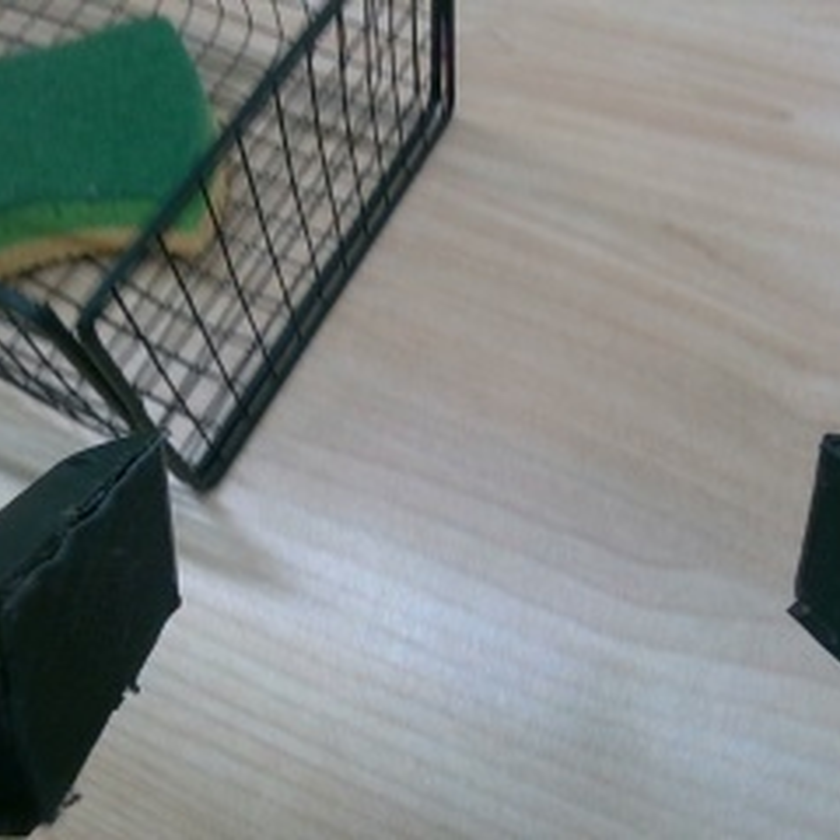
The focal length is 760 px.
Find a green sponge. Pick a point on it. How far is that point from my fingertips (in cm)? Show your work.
Where the fingertips would meet: pixel (482, 463), depth ≈ 11.2 cm
Green sponge: pixel (19, 145), depth ≈ 20.5 cm
Ahead = object depth - fingertip depth = 20.5 - 11.2 = 9.3 cm
Right of the fingertips ≈ -11.8 cm
Down from the fingertips ≈ -8.1 cm
Distance = √(ahead² + right² + down²) = √(9.3² + (-11.8)² + (-8.1)²) = 17.1 cm
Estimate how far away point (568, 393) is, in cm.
19.8
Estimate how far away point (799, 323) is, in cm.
20.4
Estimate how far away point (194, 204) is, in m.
0.22
